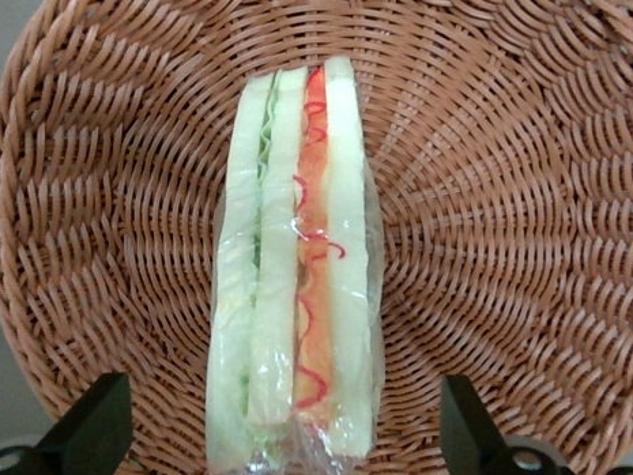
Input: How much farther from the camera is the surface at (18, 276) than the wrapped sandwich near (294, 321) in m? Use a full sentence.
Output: The depth of the surface at (18, 276) exceeds that of the wrapped sandwich near (294, 321) by 0.071 meters.
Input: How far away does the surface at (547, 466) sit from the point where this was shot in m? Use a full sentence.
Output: The surface at (547, 466) is at a depth of 0.103 meters.
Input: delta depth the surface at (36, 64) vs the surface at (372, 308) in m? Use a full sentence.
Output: The offset in depth of the surface at (36, 64) relative to the surface at (372, 308) is 0.030 meters.
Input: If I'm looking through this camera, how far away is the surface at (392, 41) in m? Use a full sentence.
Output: Relative to the camera, the surface at (392, 41) sits at a depth of 0.226 meters.
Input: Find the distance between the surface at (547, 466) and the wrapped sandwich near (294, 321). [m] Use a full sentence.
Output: The actual distance between the surface at (547, 466) and the wrapped sandwich near (294, 321) is close to 0.078 meters.
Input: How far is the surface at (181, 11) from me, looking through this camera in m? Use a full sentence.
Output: From where the picture was taken, the surface at (181, 11) is about 0.216 meters away.
